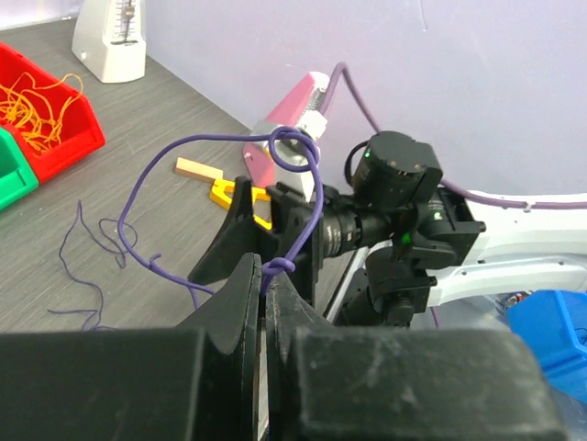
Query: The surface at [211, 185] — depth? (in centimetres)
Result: roughly 63.7 cm
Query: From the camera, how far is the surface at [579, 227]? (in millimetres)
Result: roughly 417 mm
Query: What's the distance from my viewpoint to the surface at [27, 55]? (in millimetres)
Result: roughly 628 mm
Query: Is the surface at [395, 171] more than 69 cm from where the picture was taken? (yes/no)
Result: no
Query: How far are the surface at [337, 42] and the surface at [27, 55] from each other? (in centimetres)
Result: roughly 52.4 cm
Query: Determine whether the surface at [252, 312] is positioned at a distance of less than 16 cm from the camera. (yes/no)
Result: yes
